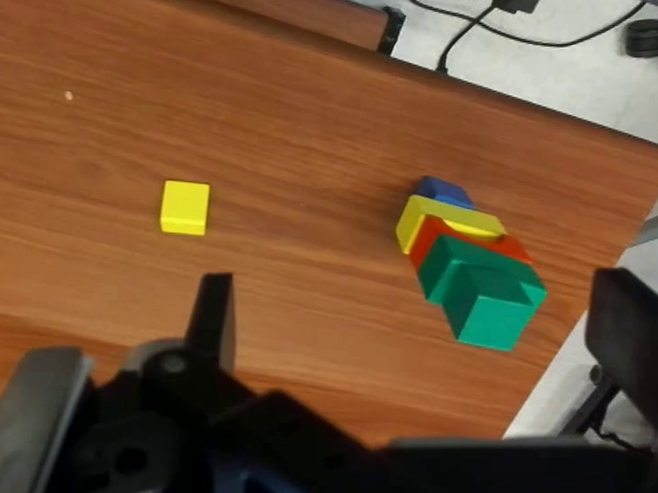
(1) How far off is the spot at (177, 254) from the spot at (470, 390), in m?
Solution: That's roughly 0.277 metres.
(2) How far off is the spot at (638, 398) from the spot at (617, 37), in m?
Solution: That's roughly 1.271 metres.
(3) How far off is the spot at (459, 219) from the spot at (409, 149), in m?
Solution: That's roughly 0.064 metres.
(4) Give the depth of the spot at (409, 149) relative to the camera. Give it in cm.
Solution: The camera is 45.2 centimetres from the spot at (409, 149).
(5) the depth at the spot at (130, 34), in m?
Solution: Depth: 0.395 metres.
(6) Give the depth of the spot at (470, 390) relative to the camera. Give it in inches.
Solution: I'd say 22.5 inches.
